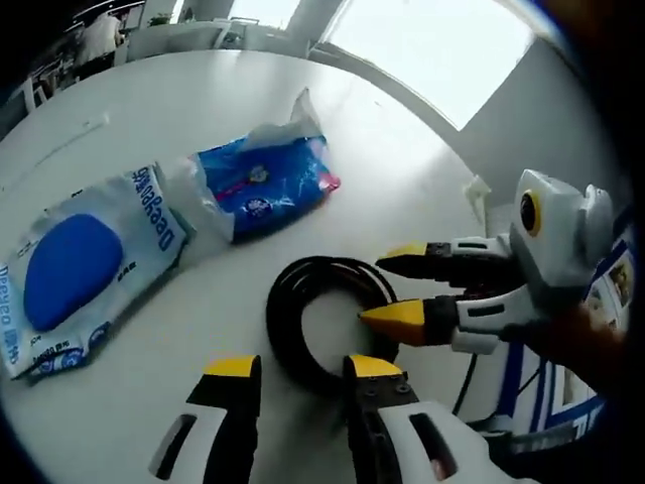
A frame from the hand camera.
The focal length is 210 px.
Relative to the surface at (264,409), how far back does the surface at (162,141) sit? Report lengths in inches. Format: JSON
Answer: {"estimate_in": 2.5}
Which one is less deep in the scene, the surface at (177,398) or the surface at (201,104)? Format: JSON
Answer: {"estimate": "surface at (177,398)"}
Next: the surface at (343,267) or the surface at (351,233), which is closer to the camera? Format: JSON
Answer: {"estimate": "surface at (343,267)"}
